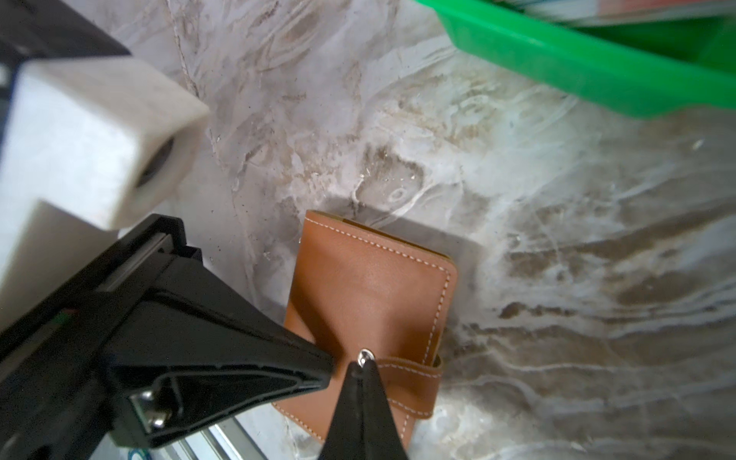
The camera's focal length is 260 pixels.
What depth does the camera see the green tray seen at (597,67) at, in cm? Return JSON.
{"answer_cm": 6.0}
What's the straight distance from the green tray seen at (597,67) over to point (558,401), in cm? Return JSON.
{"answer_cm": 10.4}
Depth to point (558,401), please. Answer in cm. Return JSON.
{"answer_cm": 9.7}
